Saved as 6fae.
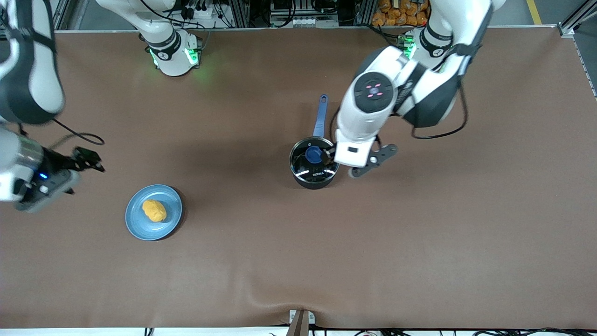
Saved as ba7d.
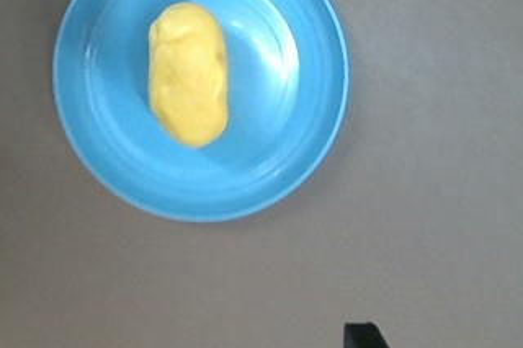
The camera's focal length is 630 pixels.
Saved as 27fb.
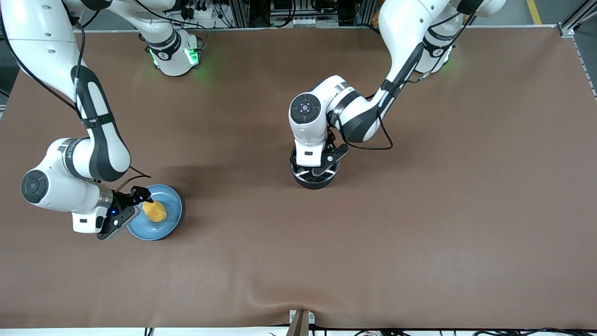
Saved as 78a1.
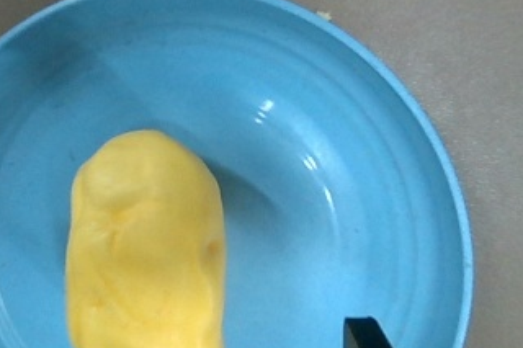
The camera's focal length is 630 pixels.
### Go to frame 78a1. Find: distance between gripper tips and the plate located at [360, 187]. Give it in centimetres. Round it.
approximately 9 cm

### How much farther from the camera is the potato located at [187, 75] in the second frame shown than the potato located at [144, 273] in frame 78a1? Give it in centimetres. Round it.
20 cm

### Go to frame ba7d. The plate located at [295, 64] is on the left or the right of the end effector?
right

